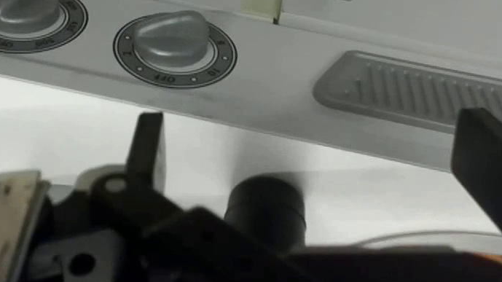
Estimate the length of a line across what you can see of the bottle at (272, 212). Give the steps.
Actual size ≈ 3.4 cm
Edge pixels: (232, 189), (304, 230)
Size in the image = √((304 − 232)² + (230 − 189)²) = 83 px
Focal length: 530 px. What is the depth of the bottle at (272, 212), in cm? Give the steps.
Distance = focal length × actual size / size in the image = 530 × 3.4 / 83 = 21.7 cm
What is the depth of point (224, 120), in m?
0.22
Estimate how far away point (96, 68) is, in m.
0.23
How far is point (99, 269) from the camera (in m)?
0.11
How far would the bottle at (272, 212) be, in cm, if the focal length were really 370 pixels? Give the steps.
Distance = focal length × actual size / size in the image = 370 × 3.4 / 83 = 15.2 cm
